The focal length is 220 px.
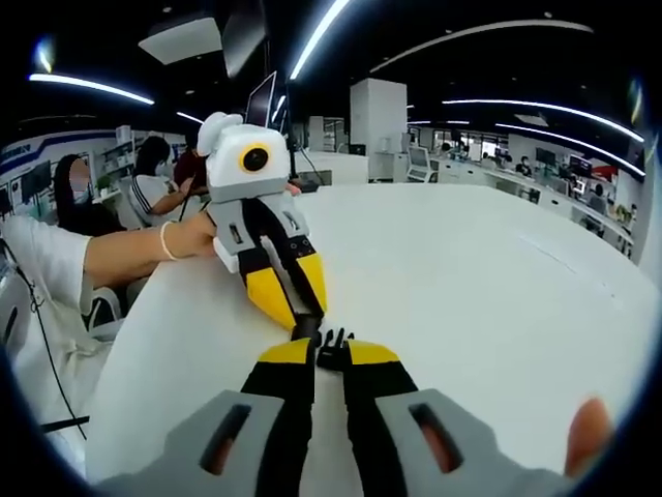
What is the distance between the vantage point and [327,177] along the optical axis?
196.3 centimetres

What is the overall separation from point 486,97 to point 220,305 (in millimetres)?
5508

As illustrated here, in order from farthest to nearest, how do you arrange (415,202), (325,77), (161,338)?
1. (325,77)
2. (415,202)
3. (161,338)

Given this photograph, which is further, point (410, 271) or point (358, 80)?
point (358, 80)

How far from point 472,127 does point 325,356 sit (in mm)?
6109

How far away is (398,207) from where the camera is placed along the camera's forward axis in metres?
0.453

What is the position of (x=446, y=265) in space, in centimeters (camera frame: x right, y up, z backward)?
(14.3, -2.5, -24.1)

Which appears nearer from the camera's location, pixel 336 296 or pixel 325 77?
pixel 336 296

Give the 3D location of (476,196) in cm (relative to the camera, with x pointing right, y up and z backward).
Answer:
(50.7, 17.1, -61.8)

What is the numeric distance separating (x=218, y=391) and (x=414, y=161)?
10.964ft

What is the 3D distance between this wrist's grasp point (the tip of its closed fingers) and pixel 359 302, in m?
0.062

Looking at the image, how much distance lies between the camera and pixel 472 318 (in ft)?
0.518

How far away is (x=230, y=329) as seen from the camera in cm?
15.3

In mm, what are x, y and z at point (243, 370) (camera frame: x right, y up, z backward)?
(-59, -85, -121)

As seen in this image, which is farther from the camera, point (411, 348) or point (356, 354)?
point (411, 348)

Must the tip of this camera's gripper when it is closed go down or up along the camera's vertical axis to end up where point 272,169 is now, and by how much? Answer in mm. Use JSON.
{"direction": "up", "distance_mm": 117}

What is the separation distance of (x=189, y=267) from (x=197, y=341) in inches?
5.13

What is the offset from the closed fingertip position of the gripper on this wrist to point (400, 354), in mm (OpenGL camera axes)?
(39, -23, -7)

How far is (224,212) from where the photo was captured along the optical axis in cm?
17.2

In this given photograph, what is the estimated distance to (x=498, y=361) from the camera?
111 mm

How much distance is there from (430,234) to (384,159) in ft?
14.382

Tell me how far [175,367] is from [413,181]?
3334 millimetres

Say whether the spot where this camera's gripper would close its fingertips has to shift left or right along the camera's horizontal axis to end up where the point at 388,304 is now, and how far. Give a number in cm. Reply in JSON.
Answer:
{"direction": "right", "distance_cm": 4.0}

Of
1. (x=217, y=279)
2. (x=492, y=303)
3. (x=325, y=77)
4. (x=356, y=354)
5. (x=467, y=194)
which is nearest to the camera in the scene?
(x=356, y=354)

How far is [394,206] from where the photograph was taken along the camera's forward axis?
0.459 metres

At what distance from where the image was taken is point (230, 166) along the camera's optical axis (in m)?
0.147

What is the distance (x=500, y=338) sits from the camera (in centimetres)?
13.1
